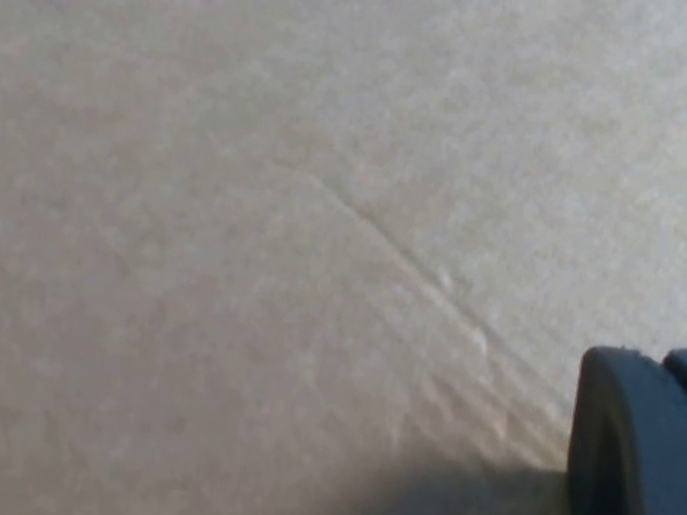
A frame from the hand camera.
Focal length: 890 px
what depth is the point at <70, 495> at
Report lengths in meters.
around 0.113 meters
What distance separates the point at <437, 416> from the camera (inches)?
around 4.9 inches
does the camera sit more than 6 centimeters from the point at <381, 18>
yes
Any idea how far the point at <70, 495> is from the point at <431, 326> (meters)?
around 0.054 meters
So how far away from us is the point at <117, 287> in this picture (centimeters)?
around 12.5 centimeters
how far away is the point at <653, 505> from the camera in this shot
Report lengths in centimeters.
around 8.2 centimeters
